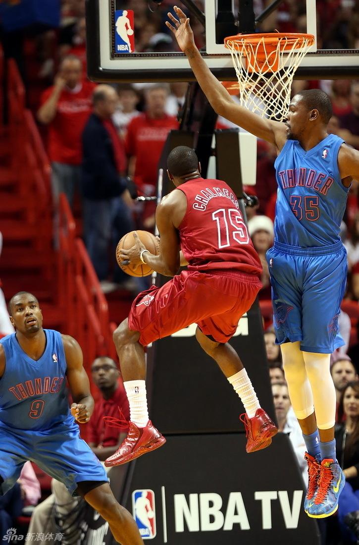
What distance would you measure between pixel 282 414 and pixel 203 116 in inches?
161

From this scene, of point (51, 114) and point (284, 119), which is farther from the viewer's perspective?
point (51, 114)

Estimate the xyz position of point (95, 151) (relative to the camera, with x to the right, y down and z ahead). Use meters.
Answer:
(-0.94, -1.36, 21.28)

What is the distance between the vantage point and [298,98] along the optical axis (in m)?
11.4

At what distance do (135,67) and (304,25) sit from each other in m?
13.8

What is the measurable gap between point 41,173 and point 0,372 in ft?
34.1

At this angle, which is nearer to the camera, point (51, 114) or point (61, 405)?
point (61, 405)

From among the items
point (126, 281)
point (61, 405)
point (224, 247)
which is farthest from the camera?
point (126, 281)

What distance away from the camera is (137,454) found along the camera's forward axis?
38.0ft

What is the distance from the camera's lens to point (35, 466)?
18.5 m

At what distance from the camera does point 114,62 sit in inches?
493

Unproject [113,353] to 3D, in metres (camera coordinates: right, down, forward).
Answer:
(-0.65, 0.79, 18.69)

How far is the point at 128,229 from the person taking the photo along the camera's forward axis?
21.7 m

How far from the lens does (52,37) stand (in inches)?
1057

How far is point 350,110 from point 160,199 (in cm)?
1045

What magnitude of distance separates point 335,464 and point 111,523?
193 cm

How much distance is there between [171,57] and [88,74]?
0.58 meters

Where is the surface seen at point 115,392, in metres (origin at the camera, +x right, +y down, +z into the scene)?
(-0.56, 1.06, 16.62)

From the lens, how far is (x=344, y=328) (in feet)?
63.2

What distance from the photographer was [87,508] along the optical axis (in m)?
15.4

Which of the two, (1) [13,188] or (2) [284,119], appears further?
(1) [13,188]

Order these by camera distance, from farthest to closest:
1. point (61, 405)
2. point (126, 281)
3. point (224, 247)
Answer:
point (126, 281)
point (61, 405)
point (224, 247)

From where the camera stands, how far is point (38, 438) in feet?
44.3
